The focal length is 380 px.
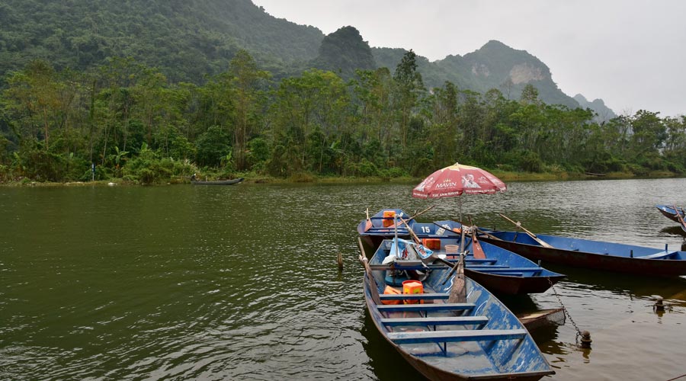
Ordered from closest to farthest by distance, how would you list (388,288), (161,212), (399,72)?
(388,288), (161,212), (399,72)

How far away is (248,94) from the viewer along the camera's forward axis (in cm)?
5550

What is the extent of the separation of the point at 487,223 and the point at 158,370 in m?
17.6

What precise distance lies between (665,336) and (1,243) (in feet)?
69.4

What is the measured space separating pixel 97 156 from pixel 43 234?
37.3 meters

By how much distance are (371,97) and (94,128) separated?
37.9 meters

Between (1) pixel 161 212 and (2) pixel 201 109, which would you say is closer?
(1) pixel 161 212

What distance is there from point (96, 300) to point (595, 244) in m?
14.1

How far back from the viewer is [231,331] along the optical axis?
25.2 feet

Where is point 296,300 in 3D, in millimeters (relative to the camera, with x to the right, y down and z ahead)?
(-1128, 2693, 9359)

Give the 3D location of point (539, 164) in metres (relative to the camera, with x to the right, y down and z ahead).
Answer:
(34.42, -4.61, 67.12)

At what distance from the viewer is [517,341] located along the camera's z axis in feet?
17.9

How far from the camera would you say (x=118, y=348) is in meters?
6.93

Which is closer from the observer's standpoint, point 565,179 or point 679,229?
point 679,229

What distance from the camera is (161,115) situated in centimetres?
5775

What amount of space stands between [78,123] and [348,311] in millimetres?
55788

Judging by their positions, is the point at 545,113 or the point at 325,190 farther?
the point at 545,113

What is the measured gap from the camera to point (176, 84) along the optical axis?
250ft

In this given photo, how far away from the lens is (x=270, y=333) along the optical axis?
7590 mm

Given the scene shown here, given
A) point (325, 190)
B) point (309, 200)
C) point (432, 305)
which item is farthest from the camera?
point (325, 190)

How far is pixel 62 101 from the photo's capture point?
4694 centimetres

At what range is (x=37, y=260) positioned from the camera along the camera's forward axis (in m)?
12.7

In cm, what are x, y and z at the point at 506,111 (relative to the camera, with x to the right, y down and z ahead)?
(3142, -1516, 7356)
